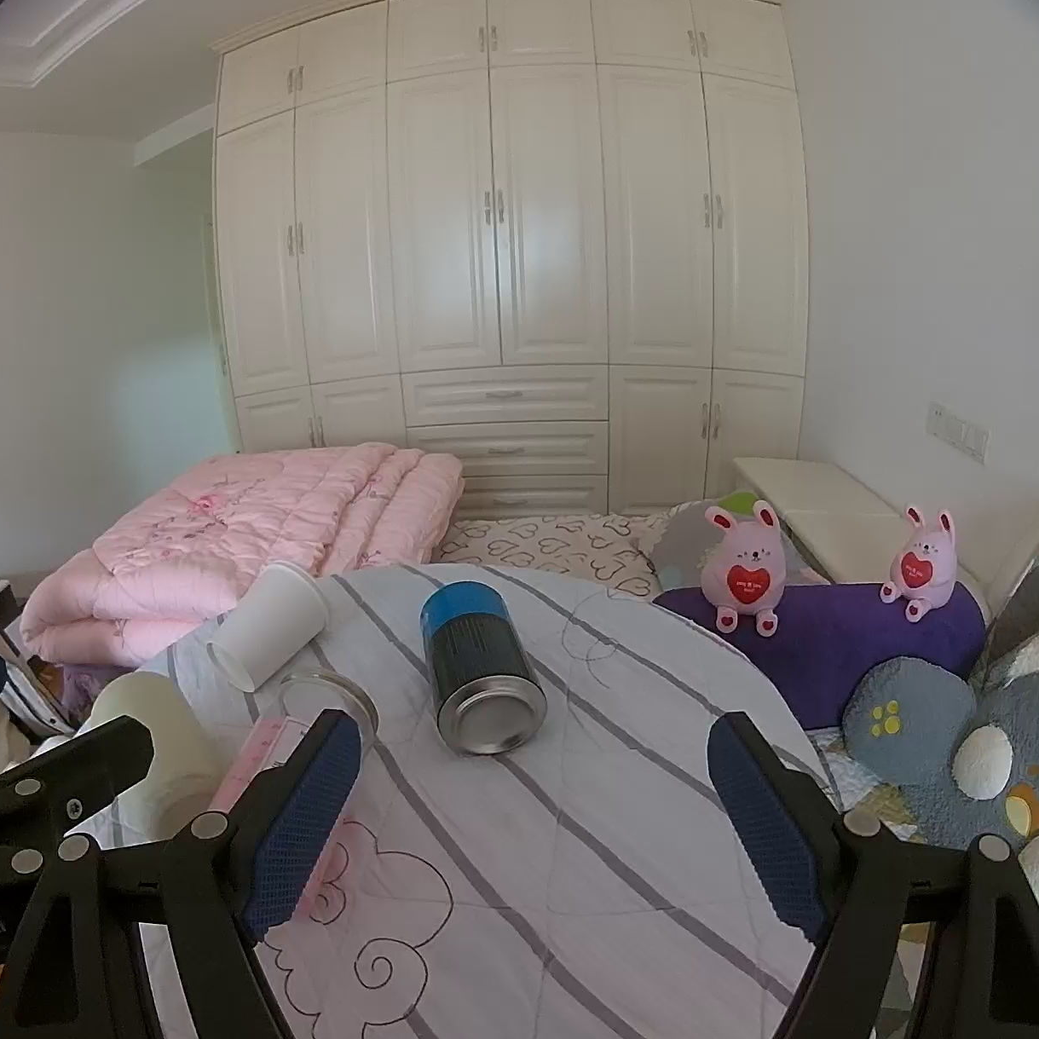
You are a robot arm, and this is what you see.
Question: What would you say the width of the blue-and-black can seen at (491, 702) is (millimetres)?
Answer: Roughly 58mm.

Question: For the white paper cup seen at (283, 609) and the blue-and-black can seen at (491, 702), which is farther from the camera?
Answer: The white paper cup.

Question: Which is at a greater distance from the camera, the pink quilt seen at (335, 510) or the white wardrobe seen at (510, 233)?
Answer: The white wardrobe.

